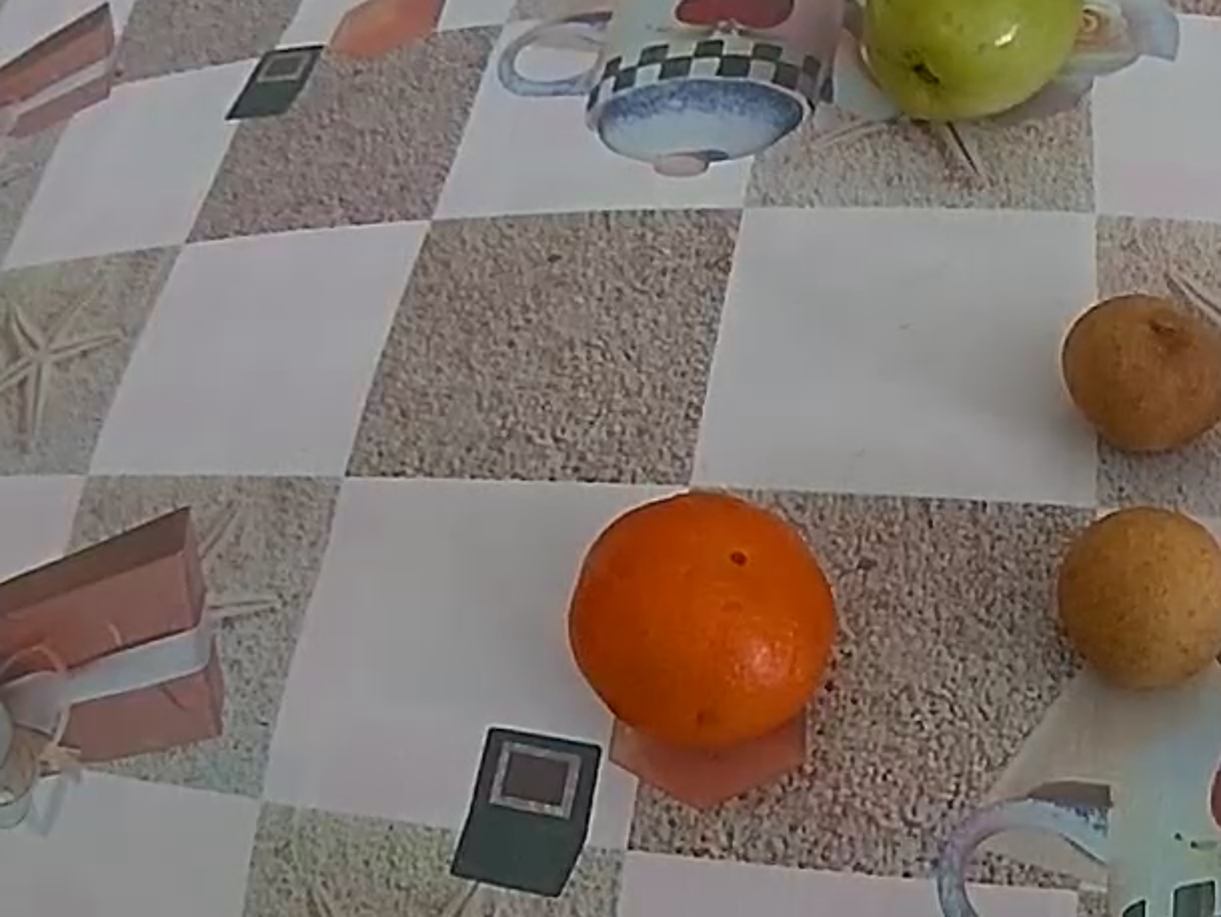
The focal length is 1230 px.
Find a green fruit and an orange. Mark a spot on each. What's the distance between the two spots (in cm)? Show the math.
Green fruit: at (973, 13), depth ≈ 19.5 cm
Orange: at (695, 609), depth ≈ 16.2 cm
Gap across the image ≈ 11.5 cm
Depth gap = 19.5 - 16.2 = 3.3 cm
Straight-line distance = √(gap across the image² + depth gap²) = √(11.5² + 3.3²) = 12.0 cm
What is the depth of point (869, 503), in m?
0.197
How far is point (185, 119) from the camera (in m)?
0.265
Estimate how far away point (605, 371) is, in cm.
21.4
